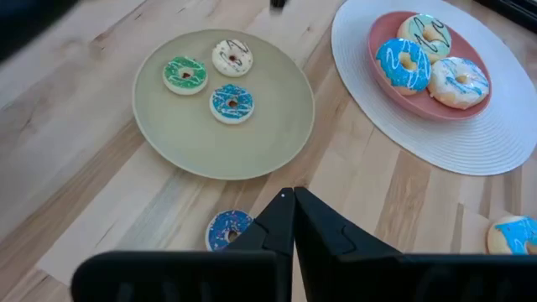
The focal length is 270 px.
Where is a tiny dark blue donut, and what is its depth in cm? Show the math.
Position in the image: (226, 228)
Endpoints: (206, 246), (241, 211)
Size in the image = √((241 − 206)² + (246 − 211)²) = 49 px
True size ≈ 4.3 cm
Depth = focal length × true size / size in the image = 270 × 4.3 / 49 = 23.7 cm
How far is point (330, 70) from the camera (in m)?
0.383
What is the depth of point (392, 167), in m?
0.337
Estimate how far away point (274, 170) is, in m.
0.300
